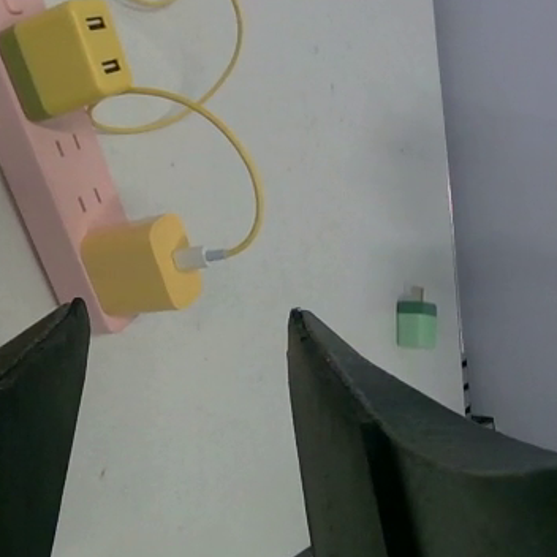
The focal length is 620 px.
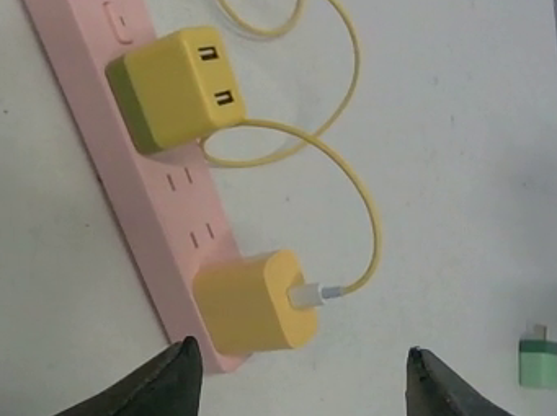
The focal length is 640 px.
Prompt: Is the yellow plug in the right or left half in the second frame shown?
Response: left

